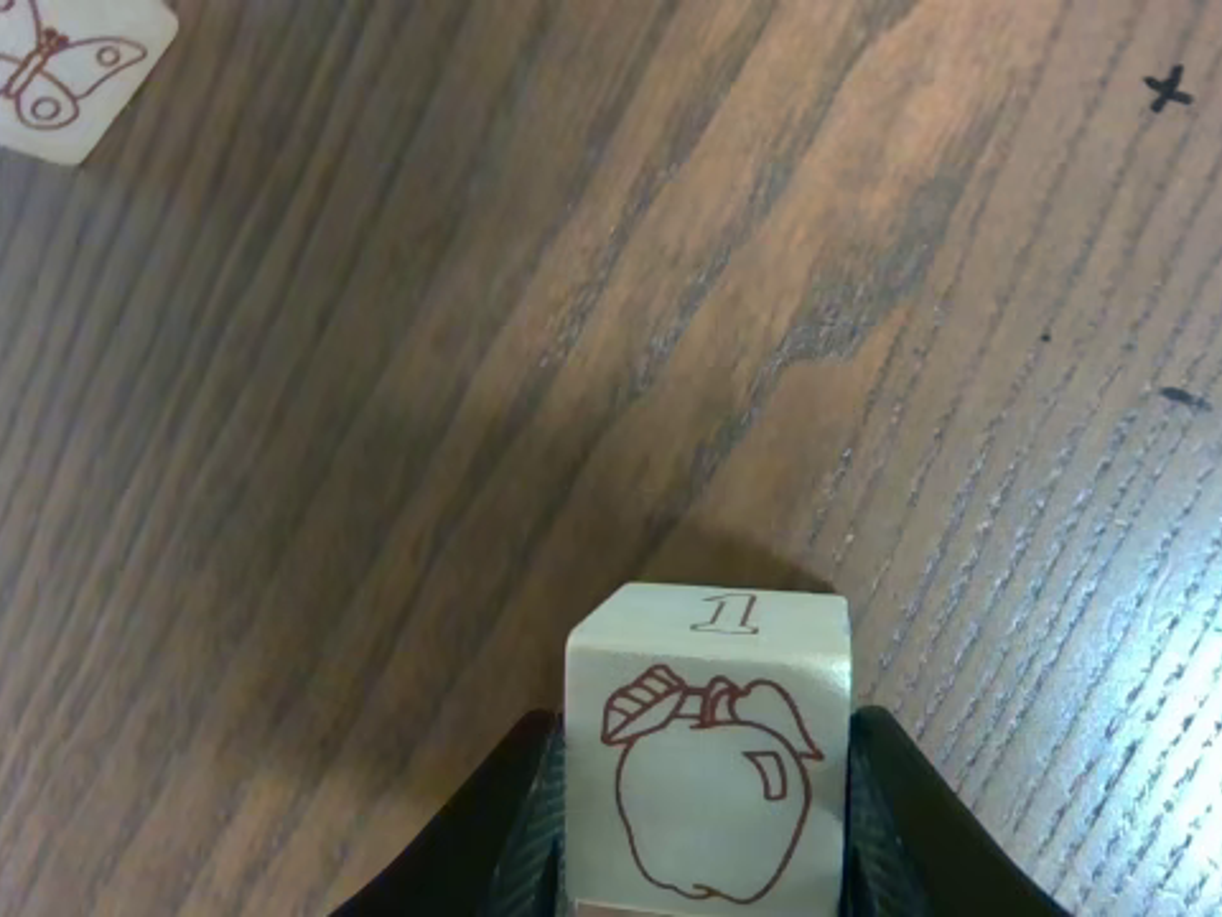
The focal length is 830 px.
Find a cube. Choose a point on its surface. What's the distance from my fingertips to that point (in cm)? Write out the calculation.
Where the fingertips would meet: at (688, 752), depth ≈ 9.5 cm
Cube: at (709, 671), depth ≈ 8.4 cm
Forward = object depth - fingertip depth = 8.4 - 9.5 = -1.1 cm
Right of the fingertips ≈ 0.2 cm
Down from the fingertips ≈ -1.2 cm
Straight-line distance = √(forward² + right² + down²) = √((-1.1)² + 0.2² + (-1.2)²) = 1.6 cm
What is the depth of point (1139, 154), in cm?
10.4
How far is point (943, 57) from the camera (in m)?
0.107
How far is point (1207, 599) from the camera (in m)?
0.104
